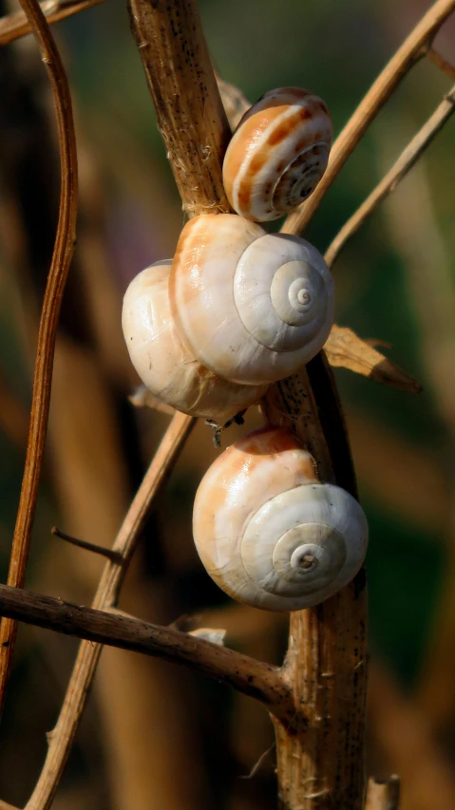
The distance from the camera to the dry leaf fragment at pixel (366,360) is 0.096m.
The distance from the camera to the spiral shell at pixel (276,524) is 0.082m.
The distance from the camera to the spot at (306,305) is 0.078m.
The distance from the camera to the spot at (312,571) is 0.082m.
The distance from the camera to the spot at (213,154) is 0.079m.
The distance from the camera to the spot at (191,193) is 0.080m.
